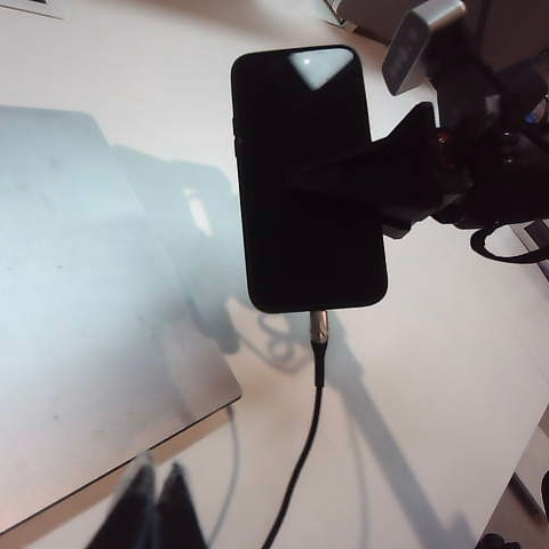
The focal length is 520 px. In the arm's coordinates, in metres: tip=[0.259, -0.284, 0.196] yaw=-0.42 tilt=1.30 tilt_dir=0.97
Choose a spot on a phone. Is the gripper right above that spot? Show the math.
Phone: at (312, 245)
Spot straight below the gripper: below the picture
Error right in the picture: about 0.119 m
Error up in the picture: about 0.183 m
Picture right, in the arm's axes = (cos(yaw), sin(yaw)) = (cos(-0.42), sin(-0.42)) = (0.913, -0.408)
Picture up, in the arm's axes = (-sin(yaw), cos(yaw)) = (0.408, 0.913)
Move = error right * picture right + error up * picture up = 0.119 * (0.913, -0.408) + 0.183 * (0.408, 0.913) = (0.183, 0.119) m
Goal = tip + move = (0.259, -0.284) + (0.183, 0.119) = (0.442, -0.165) m
Length of the move = sqrt(0.183^2 + 0.119^2) = 0.218 m
Lined up (within 0.02 m)? 0.218 >= 0.02, so no
